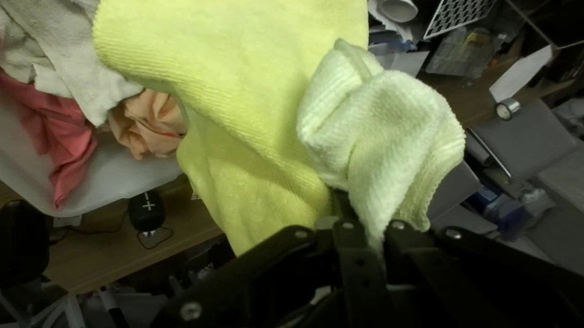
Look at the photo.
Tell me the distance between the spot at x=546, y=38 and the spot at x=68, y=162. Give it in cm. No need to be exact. approx. 110 centimetres
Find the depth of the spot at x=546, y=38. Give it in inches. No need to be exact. approx. 34 inches
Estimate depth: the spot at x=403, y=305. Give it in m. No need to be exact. approx. 0.09 metres
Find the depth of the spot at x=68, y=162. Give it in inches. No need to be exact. approx. 18 inches
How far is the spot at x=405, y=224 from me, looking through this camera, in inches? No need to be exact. approx. 5 inches
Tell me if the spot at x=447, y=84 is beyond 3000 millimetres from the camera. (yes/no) no
